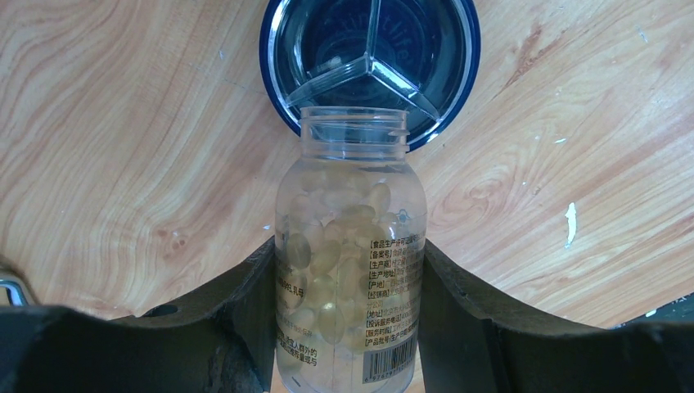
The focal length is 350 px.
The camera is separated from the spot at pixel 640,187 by 0.170 m.
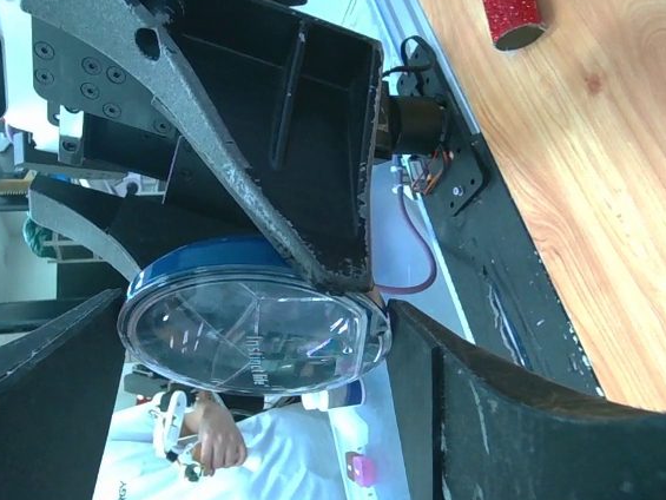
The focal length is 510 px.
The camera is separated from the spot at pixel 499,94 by 0.491 m.
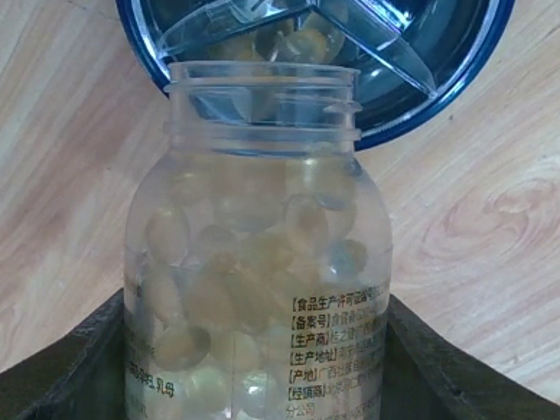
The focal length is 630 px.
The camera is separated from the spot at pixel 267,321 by 0.099 m.
